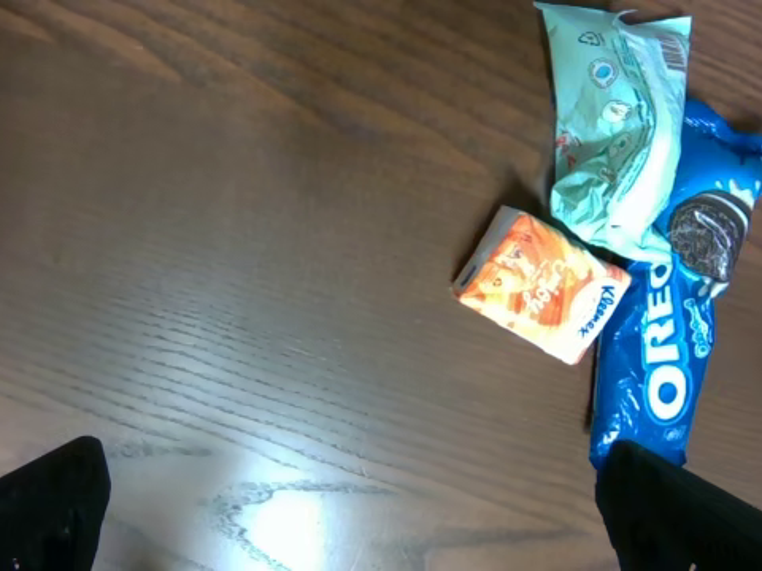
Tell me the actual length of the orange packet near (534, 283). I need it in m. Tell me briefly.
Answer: It measures roughly 0.073 metres.
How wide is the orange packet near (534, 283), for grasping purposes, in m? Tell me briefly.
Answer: Around 0.052 metres across.
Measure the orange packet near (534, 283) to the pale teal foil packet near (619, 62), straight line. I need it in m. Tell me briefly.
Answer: roughly 0.105 metres
